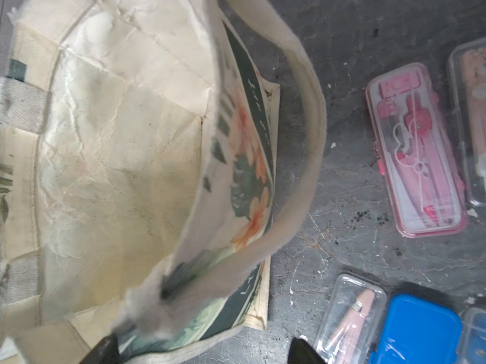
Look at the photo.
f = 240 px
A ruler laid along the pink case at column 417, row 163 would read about 163 millimetres.
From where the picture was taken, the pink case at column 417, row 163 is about 241 millimetres away.
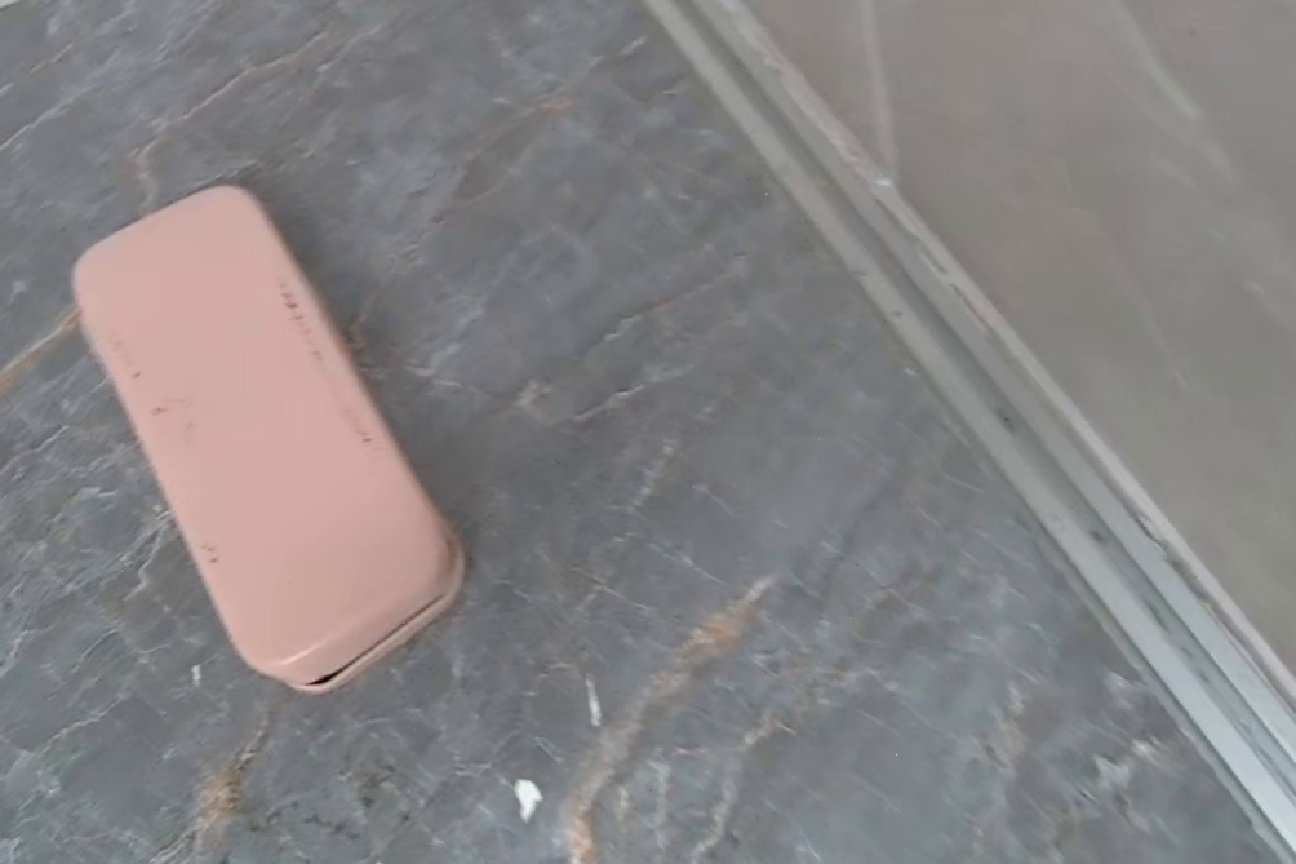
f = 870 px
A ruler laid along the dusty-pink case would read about 167 millimetres.
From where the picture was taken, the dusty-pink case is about 264 millimetres away.
